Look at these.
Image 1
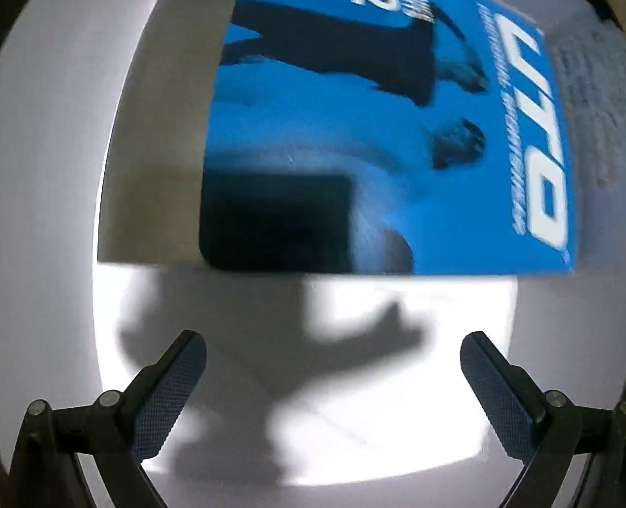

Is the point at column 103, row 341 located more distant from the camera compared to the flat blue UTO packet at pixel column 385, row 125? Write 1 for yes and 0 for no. 1
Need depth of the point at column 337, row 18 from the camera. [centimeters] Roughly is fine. 11 centimeters
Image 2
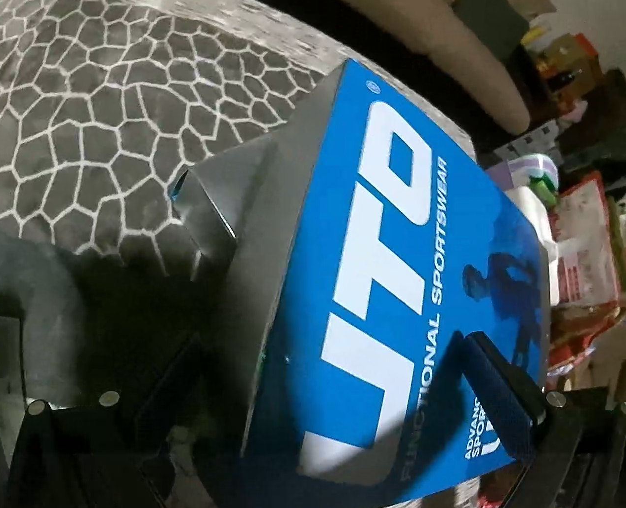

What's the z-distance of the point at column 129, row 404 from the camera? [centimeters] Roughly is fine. 7 centimeters
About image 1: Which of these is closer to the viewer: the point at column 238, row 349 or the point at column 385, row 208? The point at column 385, row 208
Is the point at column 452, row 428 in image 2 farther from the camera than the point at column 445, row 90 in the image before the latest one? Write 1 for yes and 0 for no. 0
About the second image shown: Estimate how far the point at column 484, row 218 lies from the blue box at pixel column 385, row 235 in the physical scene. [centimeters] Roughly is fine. 8 centimeters
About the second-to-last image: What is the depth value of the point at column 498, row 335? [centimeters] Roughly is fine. 19 centimeters
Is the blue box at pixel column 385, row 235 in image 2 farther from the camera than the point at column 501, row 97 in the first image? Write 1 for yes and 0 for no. 0
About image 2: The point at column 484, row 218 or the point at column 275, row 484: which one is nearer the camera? The point at column 275, row 484
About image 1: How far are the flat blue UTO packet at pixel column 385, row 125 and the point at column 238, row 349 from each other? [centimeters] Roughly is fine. 14 centimeters
